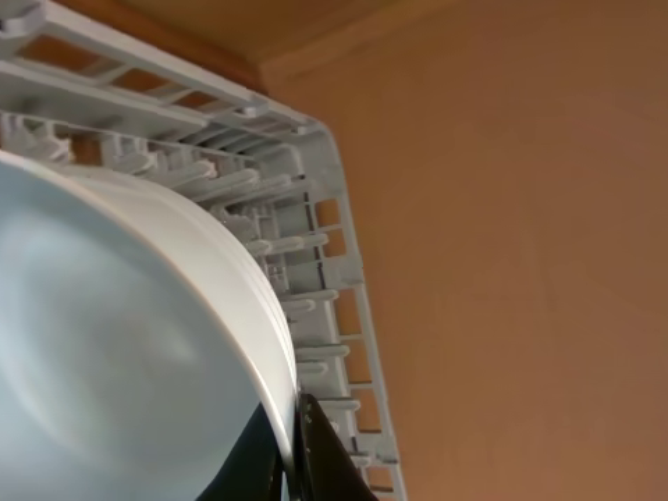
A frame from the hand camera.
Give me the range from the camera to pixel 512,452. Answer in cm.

48 centimeters

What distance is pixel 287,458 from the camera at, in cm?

7 centimeters

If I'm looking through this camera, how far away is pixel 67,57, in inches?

8 inches

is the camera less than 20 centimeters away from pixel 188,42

no

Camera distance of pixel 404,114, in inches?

20 inches

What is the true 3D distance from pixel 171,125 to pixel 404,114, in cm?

28 centimeters

